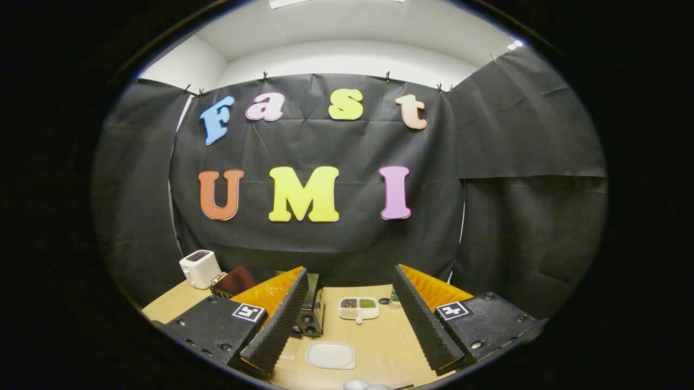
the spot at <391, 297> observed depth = 56.7 cm
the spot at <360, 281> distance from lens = 81.4 cm
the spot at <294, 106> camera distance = 81.1 cm
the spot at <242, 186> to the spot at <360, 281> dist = 82.6 cm
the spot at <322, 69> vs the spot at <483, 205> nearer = the spot at <483, 205>
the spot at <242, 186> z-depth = 75.3 cm
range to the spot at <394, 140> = 87.4 cm
